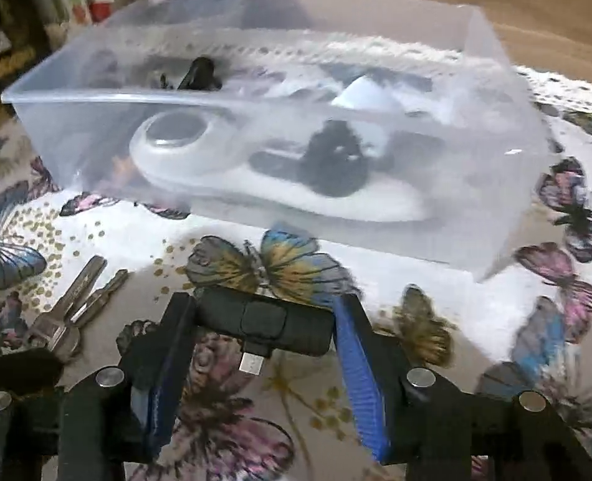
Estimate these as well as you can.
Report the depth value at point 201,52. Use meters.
approximately 0.299 m
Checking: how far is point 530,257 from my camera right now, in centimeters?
approximately 16.6 cm
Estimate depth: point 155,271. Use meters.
approximately 0.171 m
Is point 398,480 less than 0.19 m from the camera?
yes
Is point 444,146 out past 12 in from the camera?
no
